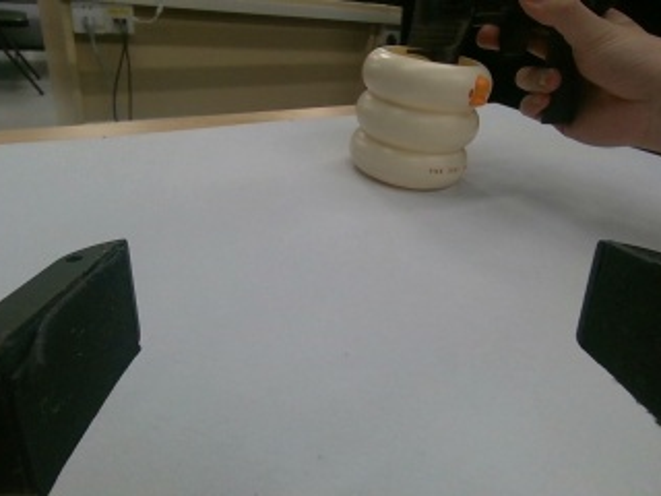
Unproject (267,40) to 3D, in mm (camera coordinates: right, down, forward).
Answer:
(-223, -729, 1562)

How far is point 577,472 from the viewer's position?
0.557 ft

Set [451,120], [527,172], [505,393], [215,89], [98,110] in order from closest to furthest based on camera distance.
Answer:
1. [505,393]
2. [451,120]
3. [527,172]
4. [98,110]
5. [215,89]

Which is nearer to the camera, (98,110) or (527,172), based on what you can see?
(527,172)

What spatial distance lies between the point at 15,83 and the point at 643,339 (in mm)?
3565

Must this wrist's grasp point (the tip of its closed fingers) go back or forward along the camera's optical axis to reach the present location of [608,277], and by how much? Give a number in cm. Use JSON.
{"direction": "back", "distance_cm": 2.0}

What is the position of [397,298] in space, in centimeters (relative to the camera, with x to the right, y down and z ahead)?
(3.6, 2.8, 24.6)

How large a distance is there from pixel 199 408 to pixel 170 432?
14 millimetres

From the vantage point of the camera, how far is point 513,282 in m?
0.28

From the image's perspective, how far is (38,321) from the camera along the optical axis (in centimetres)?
6.0

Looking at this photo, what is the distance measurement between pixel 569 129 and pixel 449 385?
0.27 m

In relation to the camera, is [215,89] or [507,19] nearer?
[507,19]

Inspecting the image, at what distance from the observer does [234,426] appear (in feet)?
0.54

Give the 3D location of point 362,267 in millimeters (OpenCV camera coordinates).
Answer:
(18, 12, 266)

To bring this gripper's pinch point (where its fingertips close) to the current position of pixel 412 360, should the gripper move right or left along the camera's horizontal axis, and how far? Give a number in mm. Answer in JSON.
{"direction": "right", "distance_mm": 32}

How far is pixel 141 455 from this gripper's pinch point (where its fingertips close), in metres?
0.10

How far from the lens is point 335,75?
1749 mm

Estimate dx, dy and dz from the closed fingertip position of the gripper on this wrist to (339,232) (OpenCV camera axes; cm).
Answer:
(0.1, -1.2, 18.8)

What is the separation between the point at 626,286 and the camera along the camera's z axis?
88mm

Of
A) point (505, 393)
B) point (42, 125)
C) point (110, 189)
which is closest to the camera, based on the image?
point (505, 393)

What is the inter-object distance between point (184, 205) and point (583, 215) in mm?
320

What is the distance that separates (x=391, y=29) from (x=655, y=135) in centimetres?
156.6

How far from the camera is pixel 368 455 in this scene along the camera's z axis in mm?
162

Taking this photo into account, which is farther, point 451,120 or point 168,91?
point 168,91

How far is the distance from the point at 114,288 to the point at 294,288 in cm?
16.1

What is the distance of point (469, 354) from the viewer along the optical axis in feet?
0.71

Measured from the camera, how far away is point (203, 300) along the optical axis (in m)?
0.22
